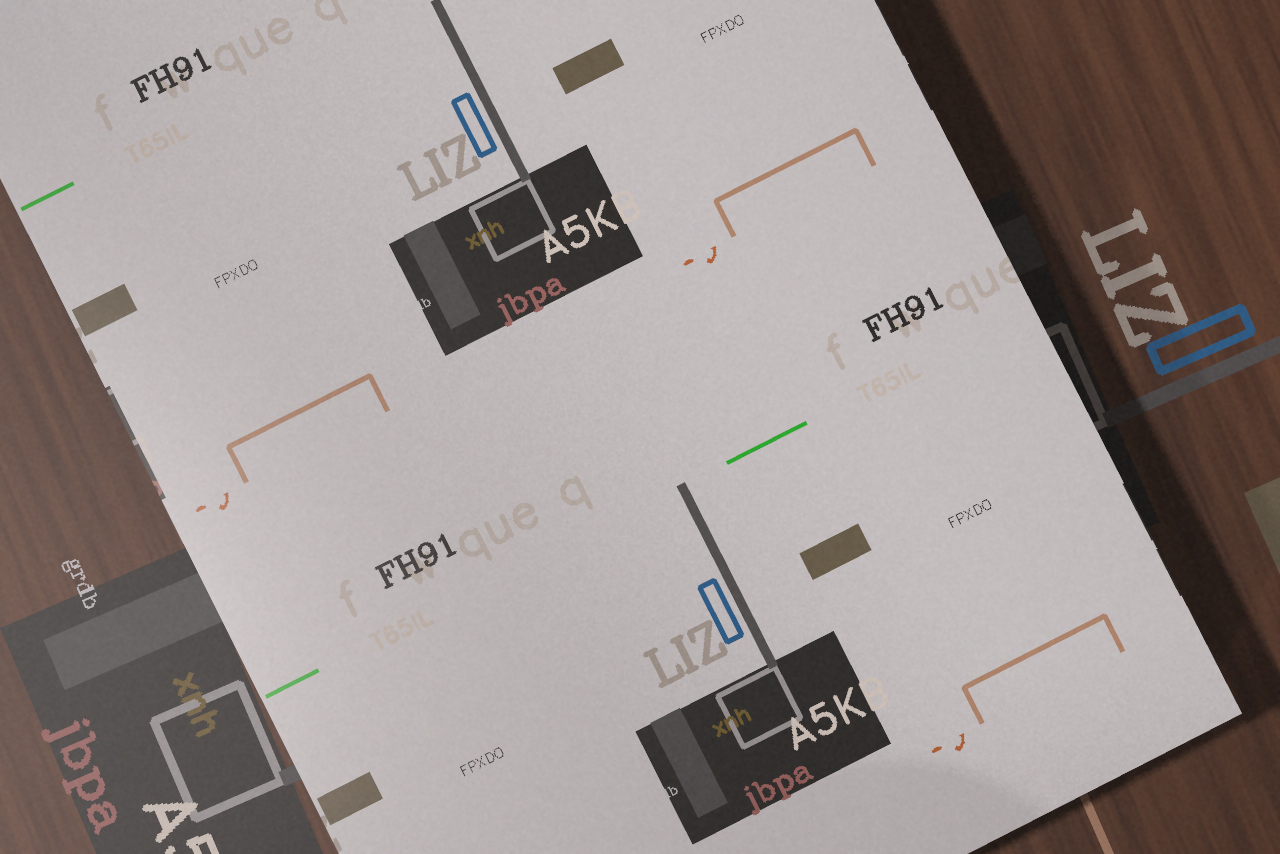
[request] Less than 10 inches between the lens and point 790,499? Reply YES or NO.
[reply] NO
[request] How far back from the lens is point 255,119? Roughly is fine.
[reply] Its depth is about 26 inches.
[request] Give an estimate of the distance between point 790,499 and point 255,119. Roughly is fine.
[reply] Roughly 5 inches.
[request] What's the spatial distance between point 575,713 and point 1050,63? Roughly is fine.
[reply] I'd say 6 inches.
